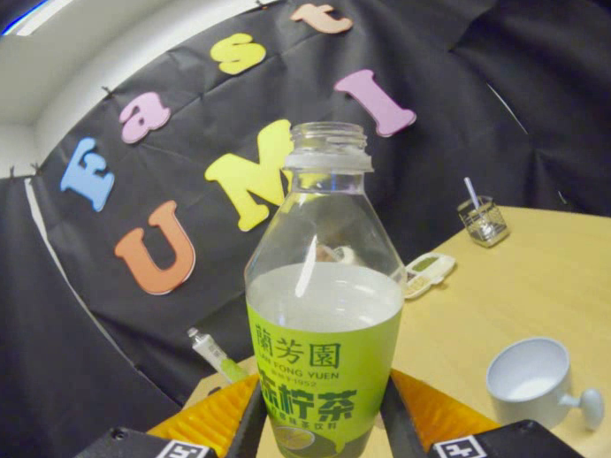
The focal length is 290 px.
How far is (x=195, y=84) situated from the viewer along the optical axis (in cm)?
91.5

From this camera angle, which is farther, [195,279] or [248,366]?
[195,279]

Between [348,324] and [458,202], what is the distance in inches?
37.28

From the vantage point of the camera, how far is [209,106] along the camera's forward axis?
0.915 metres

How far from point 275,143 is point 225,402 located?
0.919 meters

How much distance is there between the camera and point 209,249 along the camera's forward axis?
91.6 centimetres

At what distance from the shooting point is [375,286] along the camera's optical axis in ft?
0.301

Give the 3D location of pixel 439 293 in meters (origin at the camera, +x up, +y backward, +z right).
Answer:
(-0.157, -0.563, 0.296)

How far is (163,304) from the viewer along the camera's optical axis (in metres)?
0.898

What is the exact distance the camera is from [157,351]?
874 mm

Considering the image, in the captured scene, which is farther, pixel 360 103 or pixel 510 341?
pixel 360 103

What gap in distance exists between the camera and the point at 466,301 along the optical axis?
46.1cm

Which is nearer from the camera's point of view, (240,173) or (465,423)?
(465,423)

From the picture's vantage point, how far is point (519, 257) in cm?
46.8

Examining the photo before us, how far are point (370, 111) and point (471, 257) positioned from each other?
63.5cm

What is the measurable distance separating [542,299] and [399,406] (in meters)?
0.390

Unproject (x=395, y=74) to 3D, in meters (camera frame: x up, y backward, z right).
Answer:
(0.678, -0.877, 0.317)

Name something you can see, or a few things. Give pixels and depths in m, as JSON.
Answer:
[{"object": "bottle", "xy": [324, 228], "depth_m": 0.097}, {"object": "square coded tag", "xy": [181, 454], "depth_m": 0.053}]
